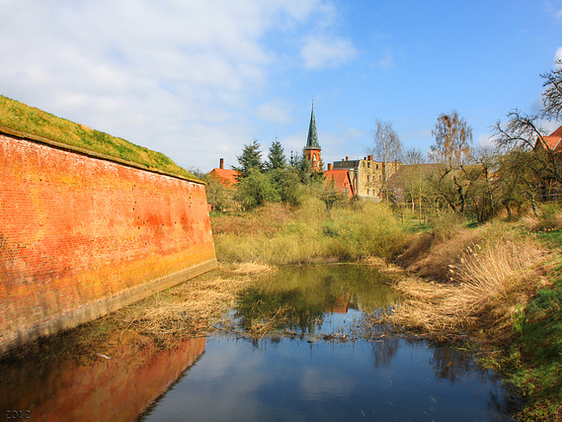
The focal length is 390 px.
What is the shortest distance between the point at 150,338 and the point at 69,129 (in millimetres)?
6669

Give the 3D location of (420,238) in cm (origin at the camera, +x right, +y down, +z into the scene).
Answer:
(782, 155, 2194)

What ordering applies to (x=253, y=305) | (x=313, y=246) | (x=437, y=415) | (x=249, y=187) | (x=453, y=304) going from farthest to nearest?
(x=249, y=187)
(x=313, y=246)
(x=253, y=305)
(x=453, y=304)
(x=437, y=415)

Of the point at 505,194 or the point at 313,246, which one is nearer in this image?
the point at 505,194

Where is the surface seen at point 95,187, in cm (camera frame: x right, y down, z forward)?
(-542, -69, 1169)

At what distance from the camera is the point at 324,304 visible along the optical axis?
1378 cm

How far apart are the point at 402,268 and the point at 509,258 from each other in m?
9.60

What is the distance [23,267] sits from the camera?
27.3ft

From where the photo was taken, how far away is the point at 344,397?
6.86 meters

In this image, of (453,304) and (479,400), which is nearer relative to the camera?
(479,400)

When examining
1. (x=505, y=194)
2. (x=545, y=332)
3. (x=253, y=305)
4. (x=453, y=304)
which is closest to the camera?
(x=545, y=332)

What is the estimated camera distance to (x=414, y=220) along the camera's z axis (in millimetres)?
34294

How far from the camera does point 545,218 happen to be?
16.5m

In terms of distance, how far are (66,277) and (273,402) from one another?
5.99m

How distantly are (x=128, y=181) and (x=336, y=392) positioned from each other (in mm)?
10125

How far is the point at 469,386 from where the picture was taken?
279 inches

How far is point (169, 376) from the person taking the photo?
7.87 metres

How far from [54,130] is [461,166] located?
2157 centimetres

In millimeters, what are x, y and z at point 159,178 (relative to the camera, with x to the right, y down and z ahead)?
(-5018, -1349, 16484)

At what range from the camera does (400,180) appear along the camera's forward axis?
47.7m

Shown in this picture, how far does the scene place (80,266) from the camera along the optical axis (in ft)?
33.5

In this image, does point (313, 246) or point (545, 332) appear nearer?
point (545, 332)

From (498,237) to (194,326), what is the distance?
1050cm
